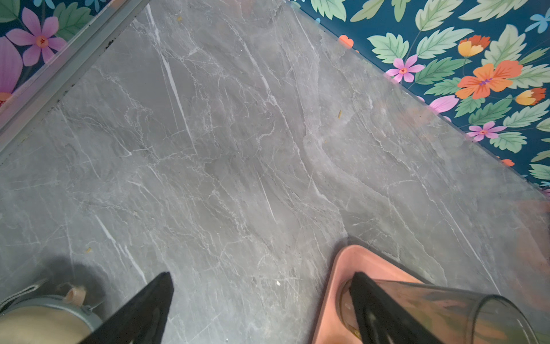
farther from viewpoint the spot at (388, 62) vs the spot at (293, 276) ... spot at (388, 62)
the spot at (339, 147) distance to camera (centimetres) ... 30.7
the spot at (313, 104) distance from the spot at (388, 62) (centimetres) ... 21.3
